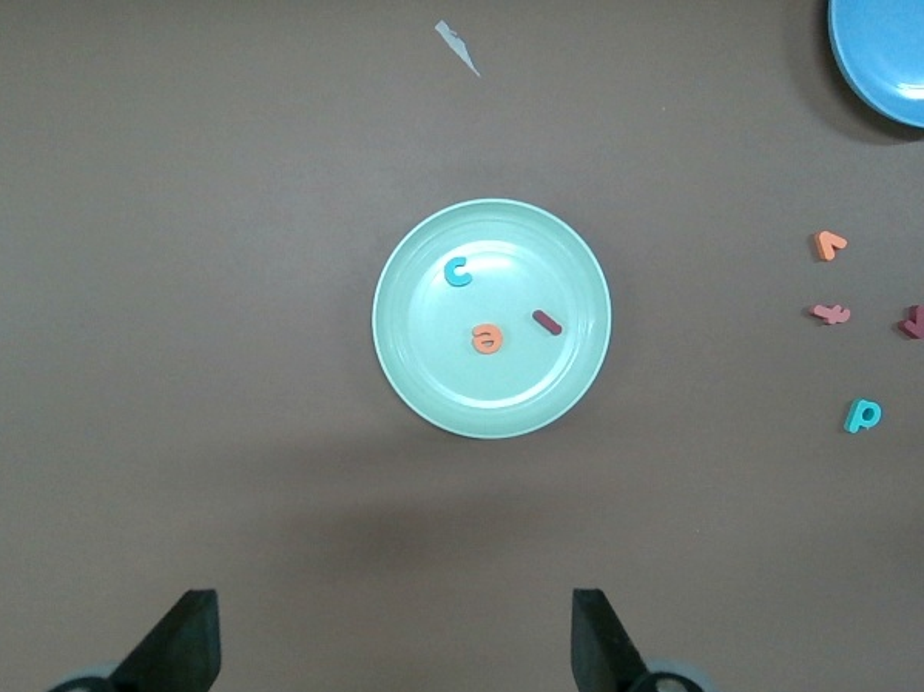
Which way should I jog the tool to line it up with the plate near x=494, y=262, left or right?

Pretty sure it's right.

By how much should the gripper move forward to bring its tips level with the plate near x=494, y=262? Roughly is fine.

35 centimetres ahead.

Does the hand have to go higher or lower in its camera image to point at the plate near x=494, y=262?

That's a move up.

